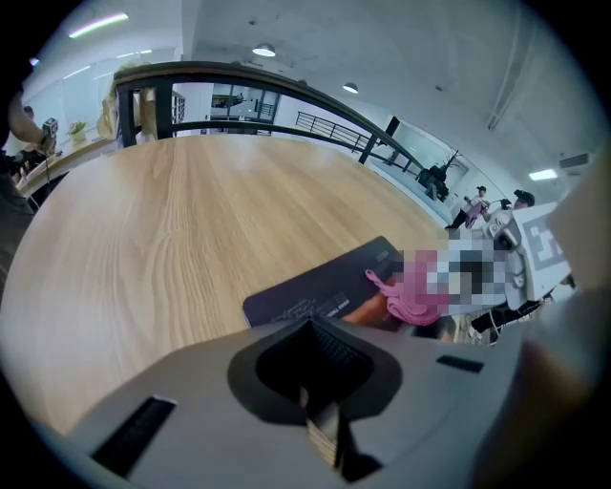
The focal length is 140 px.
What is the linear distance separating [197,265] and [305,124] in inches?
278.05

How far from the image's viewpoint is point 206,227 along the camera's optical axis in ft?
0.453

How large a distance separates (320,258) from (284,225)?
6.0 centimetres

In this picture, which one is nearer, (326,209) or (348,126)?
(326,209)

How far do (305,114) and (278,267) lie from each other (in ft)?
23.224

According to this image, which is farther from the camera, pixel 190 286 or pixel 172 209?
pixel 172 209

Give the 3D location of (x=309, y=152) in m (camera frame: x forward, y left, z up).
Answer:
(0.473, -0.019, 0.340)

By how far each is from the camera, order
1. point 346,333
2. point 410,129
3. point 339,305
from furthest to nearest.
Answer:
1. point 410,129
2. point 339,305
3. point 346,333

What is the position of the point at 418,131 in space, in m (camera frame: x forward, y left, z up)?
(3.191, -3.697, 3.698)

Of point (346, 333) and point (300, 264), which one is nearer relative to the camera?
point (346, 333)

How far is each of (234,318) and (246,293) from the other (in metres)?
0.022

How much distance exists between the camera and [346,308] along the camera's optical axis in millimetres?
126

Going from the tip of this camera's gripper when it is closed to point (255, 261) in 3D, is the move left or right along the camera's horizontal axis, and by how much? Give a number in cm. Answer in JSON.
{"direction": "left", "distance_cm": 5.5}

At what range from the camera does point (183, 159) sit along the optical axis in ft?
0.712

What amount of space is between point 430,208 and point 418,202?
8.8cm

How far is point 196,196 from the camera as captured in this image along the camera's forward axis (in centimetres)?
16.3

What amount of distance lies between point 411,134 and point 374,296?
20.001 ft

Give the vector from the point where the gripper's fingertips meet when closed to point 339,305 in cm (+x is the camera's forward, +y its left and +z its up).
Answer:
(1.7, -2.4, -0.3)

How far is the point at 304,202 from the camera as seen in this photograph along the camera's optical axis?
0.225 metres

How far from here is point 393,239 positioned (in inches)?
9.56

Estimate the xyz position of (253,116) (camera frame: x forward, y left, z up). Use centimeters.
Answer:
(435.7, 201.8, 509.0)

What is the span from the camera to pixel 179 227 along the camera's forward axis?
126 mm

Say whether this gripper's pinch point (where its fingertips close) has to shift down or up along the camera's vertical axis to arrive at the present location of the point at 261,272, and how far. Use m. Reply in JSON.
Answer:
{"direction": "up", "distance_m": 0.028}

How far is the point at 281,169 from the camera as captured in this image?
29.0 cm

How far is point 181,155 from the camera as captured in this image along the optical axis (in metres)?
0.229

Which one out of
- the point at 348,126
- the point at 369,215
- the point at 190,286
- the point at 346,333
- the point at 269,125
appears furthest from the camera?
the point at 348,126

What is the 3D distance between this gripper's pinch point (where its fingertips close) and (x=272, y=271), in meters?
0.052
